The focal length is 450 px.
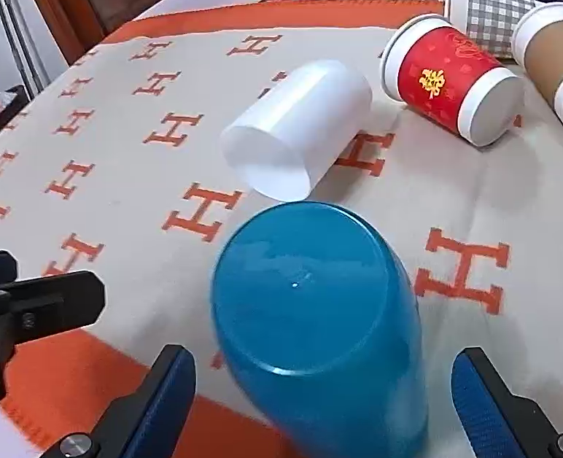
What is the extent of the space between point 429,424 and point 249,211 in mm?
180

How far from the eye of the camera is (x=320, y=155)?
0.27m

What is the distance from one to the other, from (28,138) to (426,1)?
0.53m

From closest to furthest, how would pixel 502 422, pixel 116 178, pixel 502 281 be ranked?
pixel 502 422, pixel 502 281, pixel 116 178

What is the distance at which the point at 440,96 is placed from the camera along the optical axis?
266 millimetres

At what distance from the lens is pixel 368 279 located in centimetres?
11.5

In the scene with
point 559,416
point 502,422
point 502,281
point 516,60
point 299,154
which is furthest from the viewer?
point 516,60

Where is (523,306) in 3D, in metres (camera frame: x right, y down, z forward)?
(0.123, 0.039, 0.201)

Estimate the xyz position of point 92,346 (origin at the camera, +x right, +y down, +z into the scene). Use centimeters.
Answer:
(-12.3, 7.4, 26.4)

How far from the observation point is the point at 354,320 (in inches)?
4.30

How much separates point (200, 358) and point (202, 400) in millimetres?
25

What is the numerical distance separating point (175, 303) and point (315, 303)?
17.1 centimetres

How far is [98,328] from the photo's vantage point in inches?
10.70

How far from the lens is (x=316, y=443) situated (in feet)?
0.42

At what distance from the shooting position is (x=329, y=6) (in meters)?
0.52

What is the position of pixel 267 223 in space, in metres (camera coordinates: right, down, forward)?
(-0.004, -0.002, 0.139)

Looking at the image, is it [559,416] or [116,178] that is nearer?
[559,416]

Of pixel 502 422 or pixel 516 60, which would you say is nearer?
pixel 502 422

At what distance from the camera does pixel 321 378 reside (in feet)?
0.34

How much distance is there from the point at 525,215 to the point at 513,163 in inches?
1.85

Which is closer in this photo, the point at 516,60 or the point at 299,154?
the point at 299,154

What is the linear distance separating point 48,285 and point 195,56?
43.8 cm

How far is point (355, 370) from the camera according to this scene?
0.10 meters
